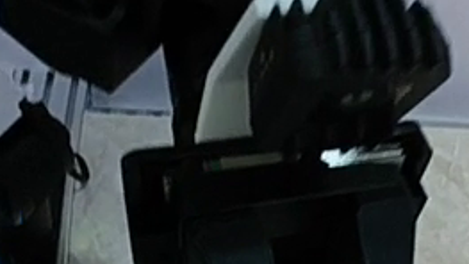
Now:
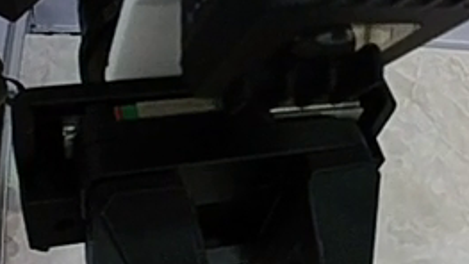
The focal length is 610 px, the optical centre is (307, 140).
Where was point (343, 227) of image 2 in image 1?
moved
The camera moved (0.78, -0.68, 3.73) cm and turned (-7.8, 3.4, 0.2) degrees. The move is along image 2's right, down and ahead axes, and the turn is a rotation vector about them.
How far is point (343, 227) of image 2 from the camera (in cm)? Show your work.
In image 1: it moved, so can't triangulate
Estimated depth ~ 14.0 cm
